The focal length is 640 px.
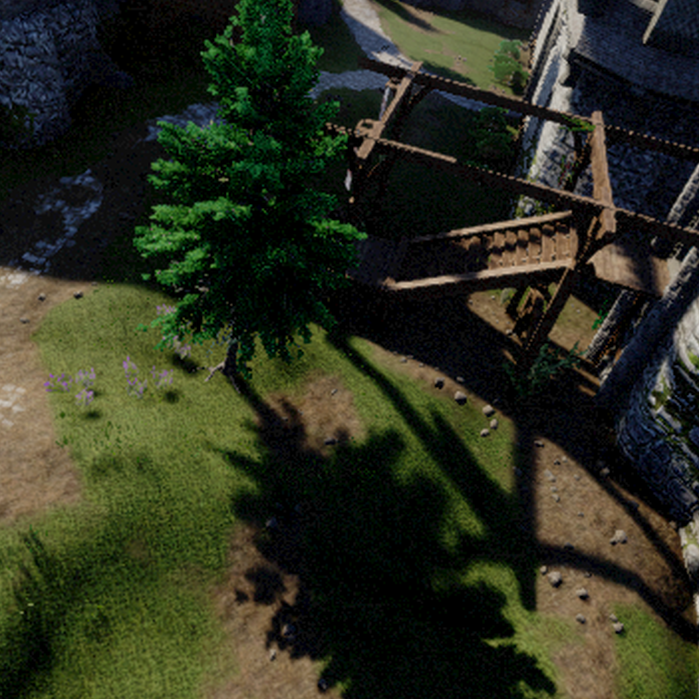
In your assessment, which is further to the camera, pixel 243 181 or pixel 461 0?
pixel 461 0

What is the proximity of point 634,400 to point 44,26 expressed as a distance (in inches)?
954

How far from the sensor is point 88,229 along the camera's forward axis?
21689mm

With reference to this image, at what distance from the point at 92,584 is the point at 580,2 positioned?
23.6 m

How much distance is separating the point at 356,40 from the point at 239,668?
146 ft

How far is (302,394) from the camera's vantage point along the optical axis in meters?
18.8

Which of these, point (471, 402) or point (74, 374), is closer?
point (74, 374)

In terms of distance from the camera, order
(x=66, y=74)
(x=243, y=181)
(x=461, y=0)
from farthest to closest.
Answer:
(x=461, y=0) > (x=66, y=74) > (x=243, y=181)

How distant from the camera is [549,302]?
19.3 m

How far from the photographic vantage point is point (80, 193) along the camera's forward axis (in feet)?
74.0

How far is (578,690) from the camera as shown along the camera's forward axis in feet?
46.5

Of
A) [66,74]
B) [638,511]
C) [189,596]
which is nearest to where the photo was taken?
[189,596]

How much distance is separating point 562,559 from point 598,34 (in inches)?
707

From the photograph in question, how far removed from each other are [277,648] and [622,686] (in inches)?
302

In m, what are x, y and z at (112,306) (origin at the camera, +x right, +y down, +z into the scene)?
(-7.50, -1.39, 19.76)

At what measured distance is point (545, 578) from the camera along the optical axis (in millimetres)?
16018

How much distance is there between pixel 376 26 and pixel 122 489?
151ft

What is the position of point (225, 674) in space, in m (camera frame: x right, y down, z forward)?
(-2.65, 6.83, 13.53)

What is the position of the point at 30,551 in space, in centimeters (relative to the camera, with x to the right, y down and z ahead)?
(-692, 433, 1366)

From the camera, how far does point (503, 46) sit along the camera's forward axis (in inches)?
1971

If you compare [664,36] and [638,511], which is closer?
[638,511]

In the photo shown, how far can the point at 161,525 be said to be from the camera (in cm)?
1498

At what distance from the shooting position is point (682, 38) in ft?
66.3
